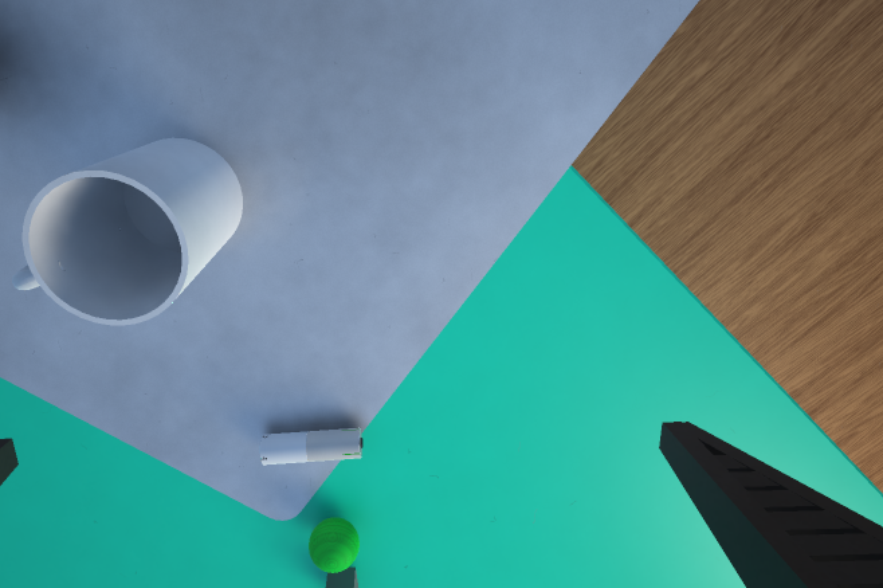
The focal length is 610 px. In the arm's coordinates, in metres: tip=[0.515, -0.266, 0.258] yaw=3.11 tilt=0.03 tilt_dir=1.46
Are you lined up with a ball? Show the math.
Ball: at (333, 544)
Where the gripper would land: (381, 152)
Error right in the picture: about -0.040 m
Error up in the picture: about -0.274 m
Picture right, in the arm's axes = (cos(yaw), sin(yaw)) = (cos(3.11), sin(3.11)) = (-1.000, 0.032)
Picture up, in the arm's axes = (-sin(yaw), cos(yaw)) = (-0.032, -1.000)
Move = error right * picture right + error up * picture up = -0.040 * (-1.000, 0.032) + (-0.274) * (-0.032, -1.000) = (0.049, 0.273) m
Target = tip + move = (0.515, -0.266) + (0.049, 0.273) = (0.564, 0.007) m
Distance to move = sqrt(0.049^2 + 0.273^2) = 0.277 m
Lined up (within 0.02 m)? 0.277 >= 0.02, so no
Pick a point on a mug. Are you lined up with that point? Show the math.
Mug: at (125, 234)
Where the gripper would land: (381, 152)
Error right in the picture: about -0.157 m
Error up in the picture: about -0.044 m
Picture right, in the arm's axes = (cos(yaw), sin(yaw)) = (cos(3.11), sin(3.11)) = (-1.000, 0.032)
Picture up, in the arm's axes = (-sin(yaw), cos(yaw)) = (-0.032, -1.000)
Move = error right * picture right + error up * picture up = -0.157 * (-1.000, 0.032) + (-0.044) * (-0.032, -1.000) = (0.158, 0.039) m
Target = tip + move = (0.515, -0.266) + (0.158, 0.039) = (0.673, -0.227) m
Distance to move = sqrt(0.158^2 + 0.039^2) = 0.163 m
Lined up (within 0.02 m)? 0.163 >= 0.02, so no
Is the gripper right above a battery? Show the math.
Battery: at (312, 446)
Where the gripper would land: (381, 152)
Error right in the picture: about -0.053 m
Error up in the picture: about -0.200 m
Picture right, in the arm's axes = (cos(yaw), sin(yaw)) = (cos(3.11), sin(3.11)) = (-1.000, 0.032)
Picture up, in the arm's axes = (-sin(yaw), cos(yaw)) = (-0.032, -1.000)
Move = error right * picture right + error up * picture up = -0.053 * (-1.000, 0.032) + (-0.200) * (-0.032, -1.000) = (0.059, 0.198) m
Target = tip + move = (0.515, -0.266) + (0.059, 0.198) = (0.574, -0.068) m
Distance to move = sqrt(0.059^2 + 0.198^2) = 0.207 m
Lined up (within 0.02 m)? 0.207 >= 0.02, so no
